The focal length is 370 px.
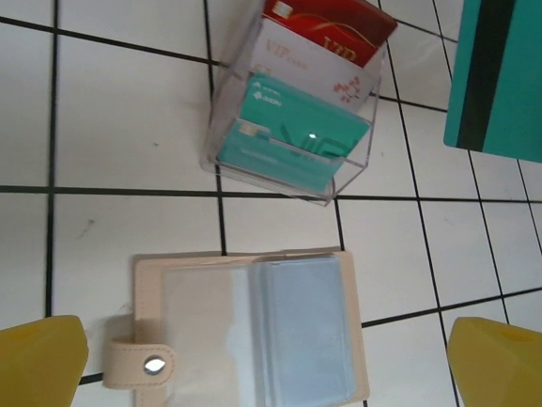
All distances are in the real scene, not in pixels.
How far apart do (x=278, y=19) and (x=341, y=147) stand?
95 millimetres

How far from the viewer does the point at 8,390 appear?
0.07 m

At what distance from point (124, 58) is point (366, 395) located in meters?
0.28

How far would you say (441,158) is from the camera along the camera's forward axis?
0.38m

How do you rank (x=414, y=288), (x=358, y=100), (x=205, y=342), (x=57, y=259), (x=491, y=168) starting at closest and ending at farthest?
(x=57, y=259)
(x=205, y=342)
(x=358, y=100)
(x=414, y=288)
(x=491, y=168)

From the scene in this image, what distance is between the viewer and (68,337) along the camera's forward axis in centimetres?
8.6

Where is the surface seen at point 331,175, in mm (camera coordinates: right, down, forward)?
(43, -20, 265)

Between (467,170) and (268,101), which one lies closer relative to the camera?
(268,101)

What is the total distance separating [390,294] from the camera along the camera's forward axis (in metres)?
0.30

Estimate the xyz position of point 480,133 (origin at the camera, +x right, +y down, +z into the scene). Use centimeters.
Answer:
(10.3, -3.5, 18.3)

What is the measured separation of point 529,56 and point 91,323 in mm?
242

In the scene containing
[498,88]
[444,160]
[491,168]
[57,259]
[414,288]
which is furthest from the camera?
[491,168]

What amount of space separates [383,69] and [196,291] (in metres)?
0.28

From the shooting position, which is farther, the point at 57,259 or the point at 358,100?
the point at 358,100

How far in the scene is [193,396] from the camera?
8.09 inches

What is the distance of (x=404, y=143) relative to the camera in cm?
35.7

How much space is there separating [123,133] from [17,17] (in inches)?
3.46

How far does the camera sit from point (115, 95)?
227 mm

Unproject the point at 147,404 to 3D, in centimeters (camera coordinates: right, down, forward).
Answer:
(-6.6, 10.7, 19.5)

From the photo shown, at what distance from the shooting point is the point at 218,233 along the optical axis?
24.1cm

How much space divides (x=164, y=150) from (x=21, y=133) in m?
0.08

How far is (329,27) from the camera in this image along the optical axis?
25.3 centimetres

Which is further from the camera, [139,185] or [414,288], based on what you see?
[414,288]
